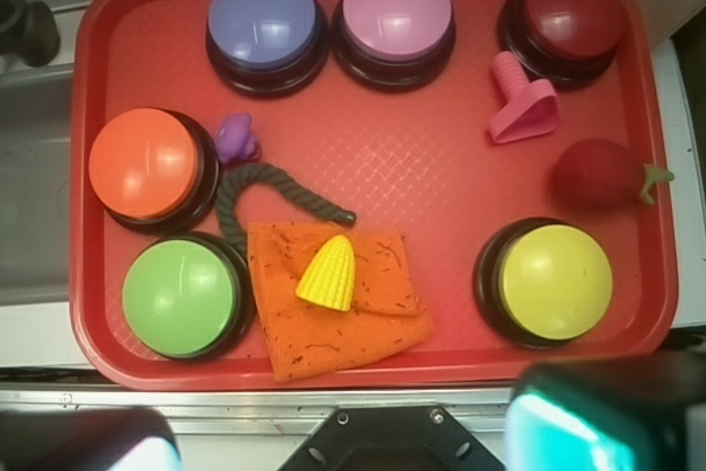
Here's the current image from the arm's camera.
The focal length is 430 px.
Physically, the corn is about 1.7 inches in length.
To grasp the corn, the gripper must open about 1.0 inches.
